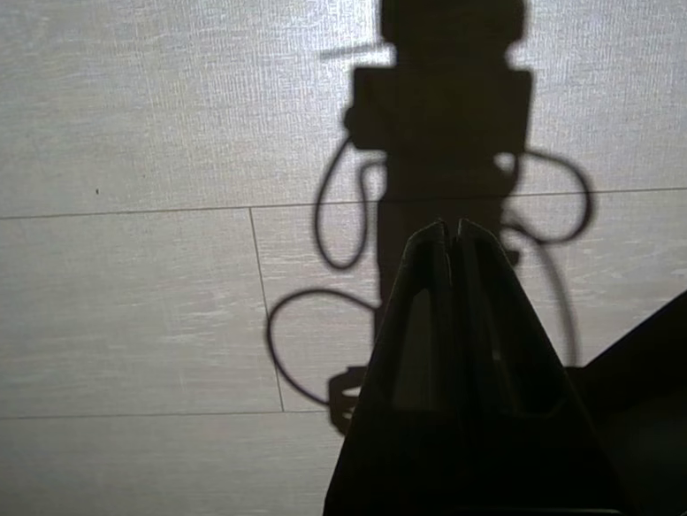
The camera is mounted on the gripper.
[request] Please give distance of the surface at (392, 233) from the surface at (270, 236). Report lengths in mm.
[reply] The actual distance between the surface at (392, 233) and the surface at (270, 236) is close to 96 millimeters.
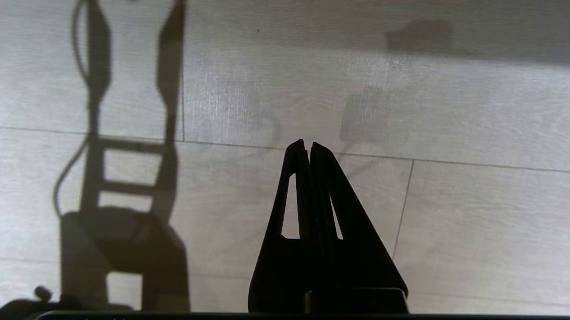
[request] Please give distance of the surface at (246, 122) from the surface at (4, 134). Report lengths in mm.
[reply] The actual distance between the surface at (246, 122) and the surface at (4, 134) is close to 320 millimeters.
